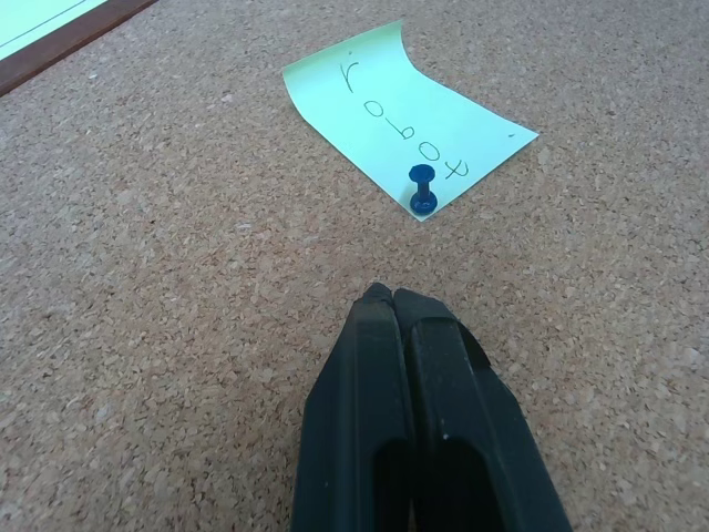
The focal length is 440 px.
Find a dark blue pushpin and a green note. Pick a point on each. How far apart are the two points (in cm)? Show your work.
Dark blue pushpin: at (424, 202), depth ≈ 12.5 cm
Green note: at (392, 119), depth ≈ 14.9 cm
Offset in the image plane ≈ 3.3 cm
Depth offset = 14.9 - 12.5 = 2.4 cm
Straight-line distance = √(offset in the image plane² + depth offset²) = √(3.3² + 2.4²) = 4.1 cm
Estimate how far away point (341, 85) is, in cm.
16.1
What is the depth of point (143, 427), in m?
0.09
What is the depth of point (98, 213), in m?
0.13
